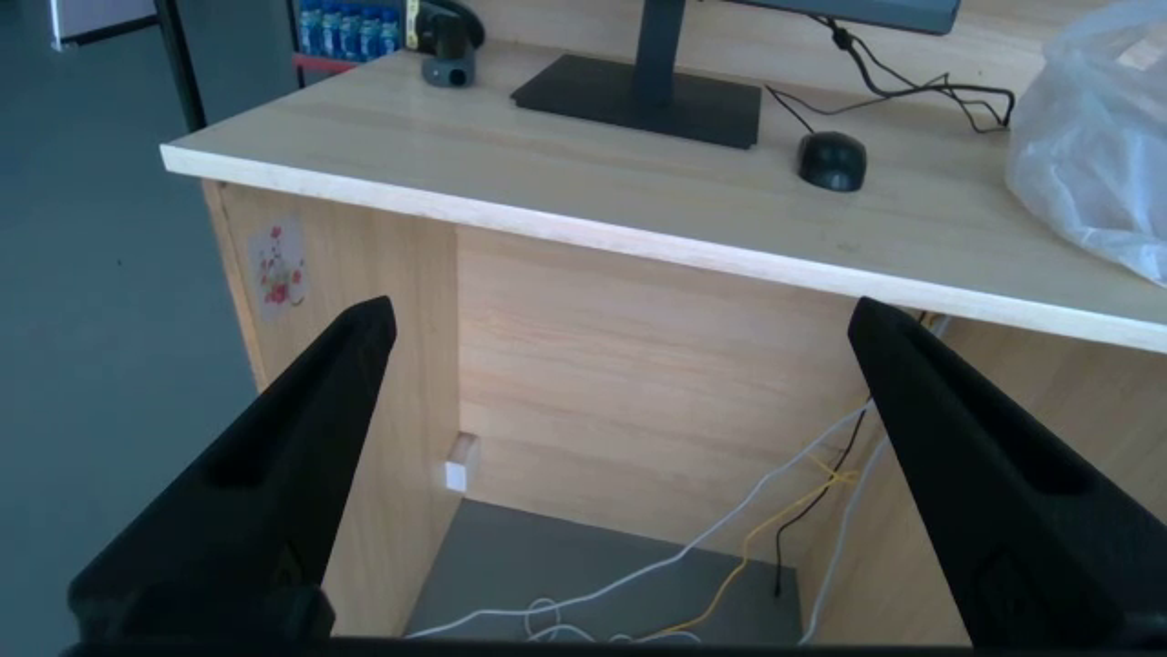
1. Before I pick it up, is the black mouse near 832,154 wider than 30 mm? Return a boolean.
true
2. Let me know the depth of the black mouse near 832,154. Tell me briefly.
The distance from the camera to the black mouse near 832,154 is 0.449 m.
